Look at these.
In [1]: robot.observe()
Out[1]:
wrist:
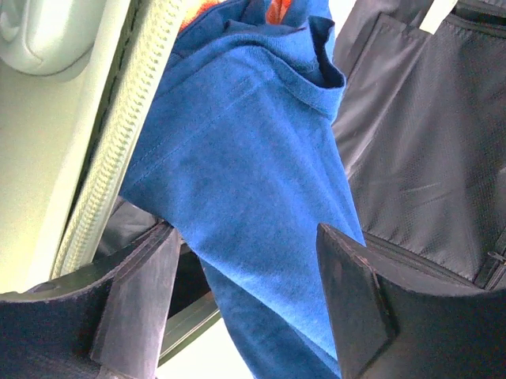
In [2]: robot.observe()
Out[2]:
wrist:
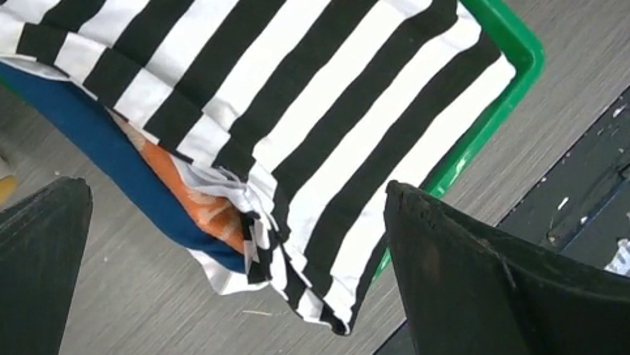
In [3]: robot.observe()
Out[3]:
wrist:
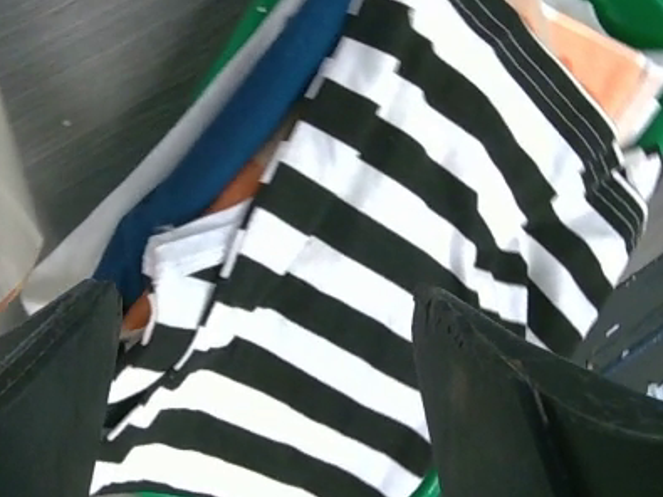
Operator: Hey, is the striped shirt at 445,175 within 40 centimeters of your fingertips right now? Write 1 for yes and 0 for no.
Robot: 1
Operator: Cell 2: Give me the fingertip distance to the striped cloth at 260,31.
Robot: The striped cloth at 260,31 sits 13.7 centimeters from the gripper's fingertips.
